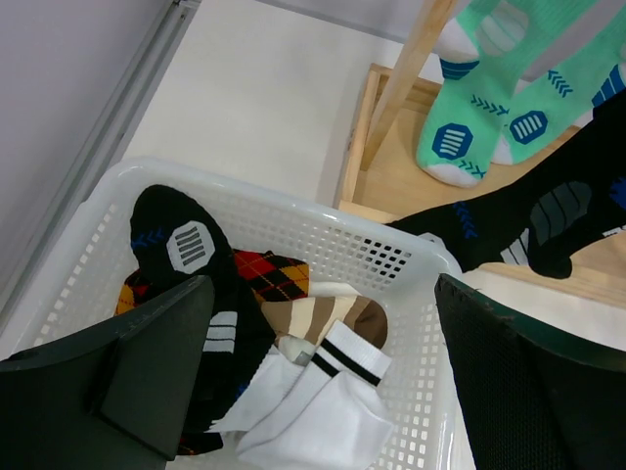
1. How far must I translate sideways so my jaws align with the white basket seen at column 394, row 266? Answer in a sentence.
That's 3.0 inches to the right.
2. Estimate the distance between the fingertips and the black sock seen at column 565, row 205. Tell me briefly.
Estimated at 9.4 inches.
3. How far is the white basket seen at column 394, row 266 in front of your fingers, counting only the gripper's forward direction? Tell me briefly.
Something like 5.9 inches.
